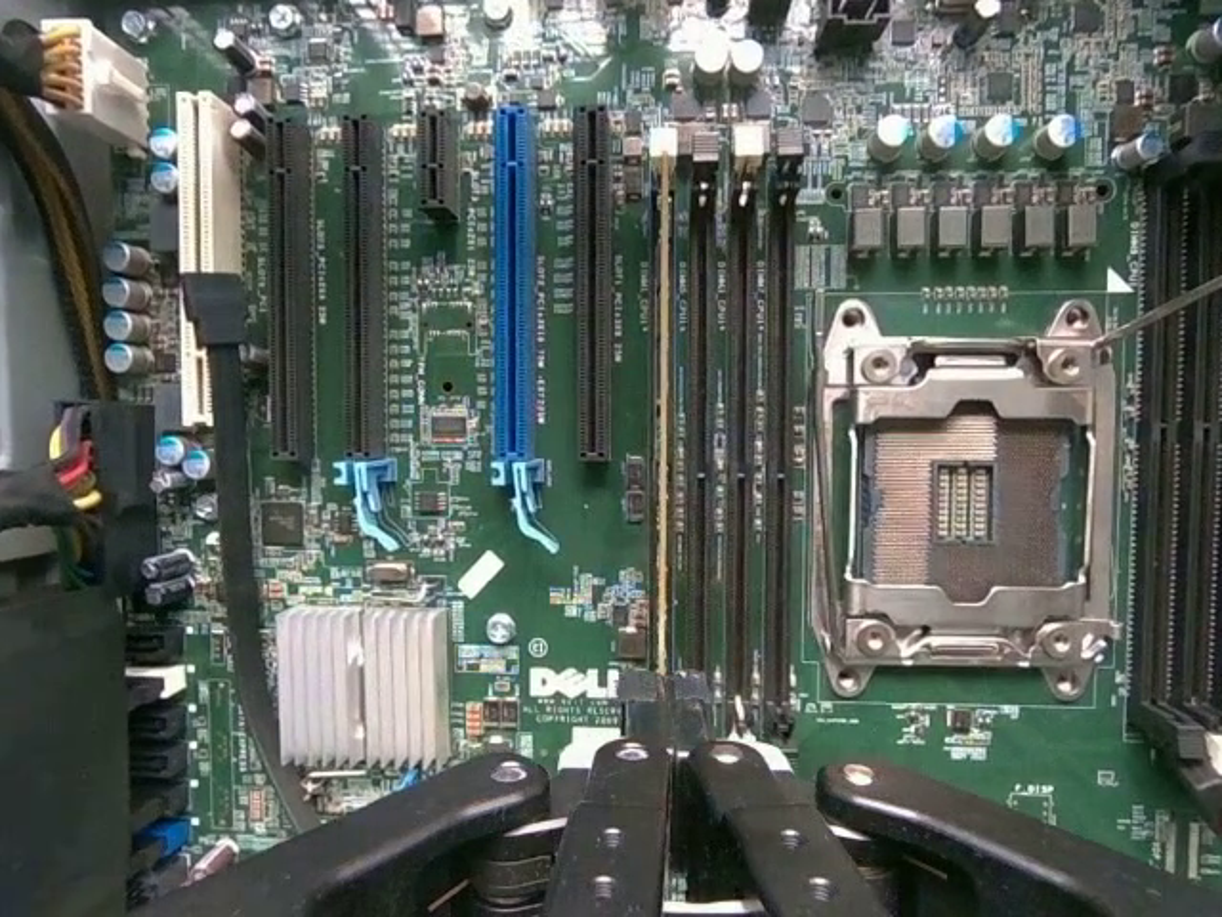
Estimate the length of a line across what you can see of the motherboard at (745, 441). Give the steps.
Physical size: about 26.3 cm
Endpoints: (159, 441), (1159, 441)
Size in pixels = 1159 - 159 = 1000 px
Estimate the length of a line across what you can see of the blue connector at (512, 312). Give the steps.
Physical size: about 11.0 cm
Endpoints: (501, 108), (526, 535)
Size in pixels = sqrt((526 - 501)^2 + (535 - 108)^2) = 428 px
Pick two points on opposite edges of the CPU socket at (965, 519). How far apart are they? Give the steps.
Physical size: about 8.3 cm
Endpoints: (965, 341), (965, 665)
Size in pixels = 665 - 341 = 324 px
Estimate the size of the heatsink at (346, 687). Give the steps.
Physical size: about 4.6 cm
Endpoints: (277, 687), (447, 687)
Size in pixels = 447 - 277 = 170 px
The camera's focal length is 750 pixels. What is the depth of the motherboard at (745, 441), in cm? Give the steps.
Depth = focal length * physical size / size in pixels = 750 * 26.3 / 1000 = 19.7 cm
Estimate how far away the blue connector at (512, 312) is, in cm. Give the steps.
Depth = focal length * physical size / size in pixels = 750 * 11.0 / 428 = 19.3 cm
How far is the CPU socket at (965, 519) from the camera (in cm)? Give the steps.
Depth = focal length * physical size / size in pixels = 750 * 8.3 / 324 = 19.2 cm
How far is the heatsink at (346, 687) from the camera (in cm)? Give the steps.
Depth = focal length * physical size / size in pixels = 750 * 4.6 / 170 = 20.3 cm
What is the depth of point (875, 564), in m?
0.20
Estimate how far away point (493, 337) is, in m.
0.20
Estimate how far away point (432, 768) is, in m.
0.21
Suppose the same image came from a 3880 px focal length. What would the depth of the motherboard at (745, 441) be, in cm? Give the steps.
Depth = focal length * physical size / size in pixels = 3880 * 26.3 / 1000 = 102.0 cm
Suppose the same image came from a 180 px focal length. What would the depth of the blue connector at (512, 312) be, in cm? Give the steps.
Depth = focal length * physical size / size in pixels = 180 * 11.0 / 428 = 4.6 cm
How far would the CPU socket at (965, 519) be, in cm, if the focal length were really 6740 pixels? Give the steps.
Depth = focal length * physical size / size in pixels = 6740 * 8.3 / 324 = 172.7 cm
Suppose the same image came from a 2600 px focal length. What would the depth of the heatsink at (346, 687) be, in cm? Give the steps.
Depth = focal length * physical size / size in pixels = 2600 * 4.6 / 170 = 70.4 cm
